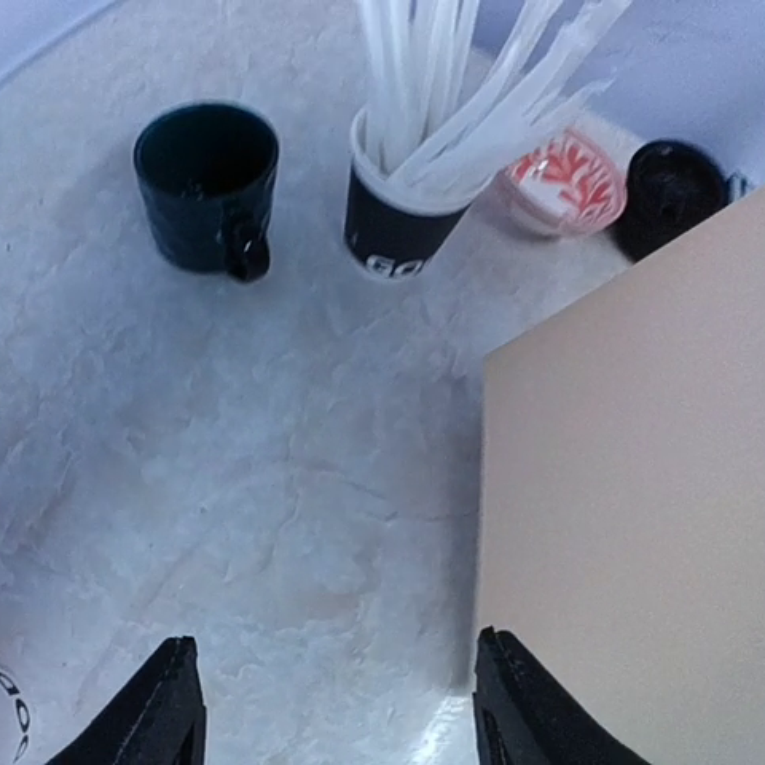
The dark mug lies to the gripper's left.
Measured along the approach axis, the fingertips are short of the dark mug by 34 cm.
